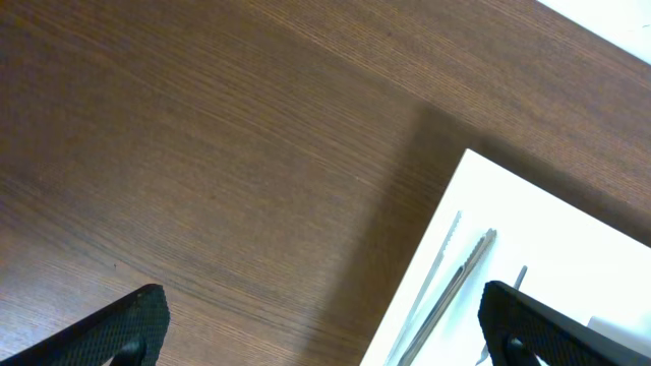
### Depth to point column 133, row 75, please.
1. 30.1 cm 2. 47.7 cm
1

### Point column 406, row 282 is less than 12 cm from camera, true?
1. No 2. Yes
1

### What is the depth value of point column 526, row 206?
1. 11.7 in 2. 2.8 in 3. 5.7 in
1

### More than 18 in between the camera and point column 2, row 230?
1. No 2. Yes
1

